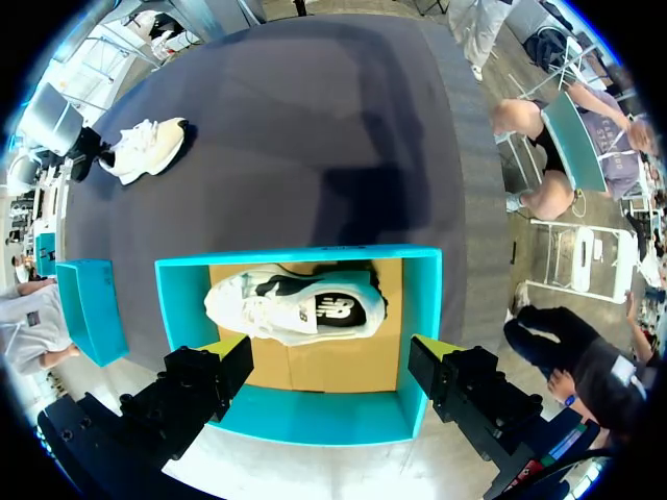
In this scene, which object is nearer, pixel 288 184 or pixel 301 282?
pixel 301 282

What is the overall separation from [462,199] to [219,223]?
0.450m

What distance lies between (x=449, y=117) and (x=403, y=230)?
0.863 feet

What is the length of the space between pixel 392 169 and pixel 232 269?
33.2 cm

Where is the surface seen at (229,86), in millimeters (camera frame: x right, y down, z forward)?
(-230, -379, 349)

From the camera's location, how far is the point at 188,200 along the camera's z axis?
0.372 m

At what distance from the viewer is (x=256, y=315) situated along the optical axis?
0.923 ft

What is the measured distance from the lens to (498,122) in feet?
1.976

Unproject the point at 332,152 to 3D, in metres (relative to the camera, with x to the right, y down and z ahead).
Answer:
(0.002, -0.176, 0.351)

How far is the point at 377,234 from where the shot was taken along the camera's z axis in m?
0.356

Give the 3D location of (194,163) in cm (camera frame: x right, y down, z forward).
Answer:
(-28.7, -19.2, 36.6)

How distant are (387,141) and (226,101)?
1.154 feet

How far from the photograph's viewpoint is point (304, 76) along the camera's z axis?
340mm

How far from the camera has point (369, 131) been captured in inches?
13.53

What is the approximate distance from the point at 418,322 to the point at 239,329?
0.848 ft

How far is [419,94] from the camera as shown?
33.0cm

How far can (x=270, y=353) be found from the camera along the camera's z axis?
1.248 ft

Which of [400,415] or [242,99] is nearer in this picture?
[400,415]

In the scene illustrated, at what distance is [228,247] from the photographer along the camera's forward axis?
1.224 feet

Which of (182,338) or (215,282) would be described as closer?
(182,338)

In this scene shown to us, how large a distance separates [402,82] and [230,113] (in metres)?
0.360
